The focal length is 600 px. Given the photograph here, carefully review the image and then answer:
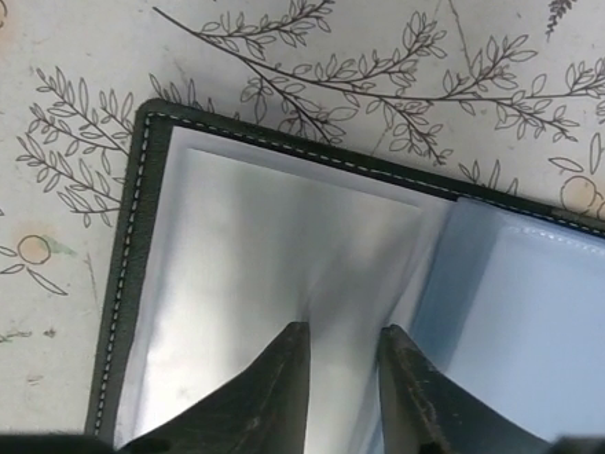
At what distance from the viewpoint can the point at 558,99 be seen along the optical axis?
141 millimetres

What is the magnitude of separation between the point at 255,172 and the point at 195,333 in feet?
0.15

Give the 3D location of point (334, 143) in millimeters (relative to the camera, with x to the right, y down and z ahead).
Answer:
(8, -20, 148)

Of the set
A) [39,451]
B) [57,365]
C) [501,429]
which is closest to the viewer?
[39,451]

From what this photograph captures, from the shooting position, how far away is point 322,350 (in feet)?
0.50

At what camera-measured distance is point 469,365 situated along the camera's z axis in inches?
5.94

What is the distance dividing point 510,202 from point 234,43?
0.08 meters

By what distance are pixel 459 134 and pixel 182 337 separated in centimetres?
8.7

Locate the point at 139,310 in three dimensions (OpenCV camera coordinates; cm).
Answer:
(-4.2, 2.2, 15.7)

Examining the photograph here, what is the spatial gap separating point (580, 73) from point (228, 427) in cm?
11.5

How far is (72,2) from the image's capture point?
0.15 m

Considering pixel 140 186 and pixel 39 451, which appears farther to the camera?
pixel 140 186

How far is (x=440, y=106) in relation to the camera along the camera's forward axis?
144 millimetres

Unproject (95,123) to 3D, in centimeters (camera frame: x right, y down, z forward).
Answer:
(-5.1, -2.5, 15.3)

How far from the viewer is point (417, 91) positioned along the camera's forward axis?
144mm

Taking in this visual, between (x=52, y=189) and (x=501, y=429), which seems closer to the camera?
(x=501, y=429)

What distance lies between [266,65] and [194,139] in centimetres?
2.5

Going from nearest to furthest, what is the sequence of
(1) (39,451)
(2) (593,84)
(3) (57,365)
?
(1) (39,451)
(2) (593,84)
(3) (57,365)

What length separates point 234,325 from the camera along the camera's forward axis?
15.4cm

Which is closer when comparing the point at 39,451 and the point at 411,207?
the point at 39,451

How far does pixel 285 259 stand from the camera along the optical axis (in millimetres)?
148

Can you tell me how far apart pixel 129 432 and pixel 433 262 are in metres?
0.10

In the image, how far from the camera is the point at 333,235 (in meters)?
0.15
